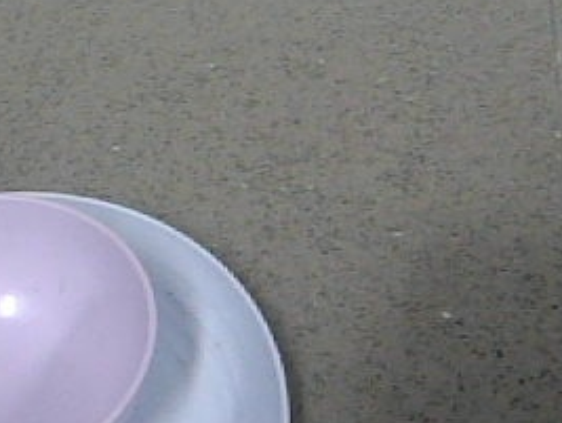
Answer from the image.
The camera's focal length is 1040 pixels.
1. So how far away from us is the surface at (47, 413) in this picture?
about 40.2 centimeters
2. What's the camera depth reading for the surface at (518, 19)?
about 61.0 centimeters
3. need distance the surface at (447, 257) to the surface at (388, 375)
about 7.3 centimeters
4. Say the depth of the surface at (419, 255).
about 48.5 centimeters
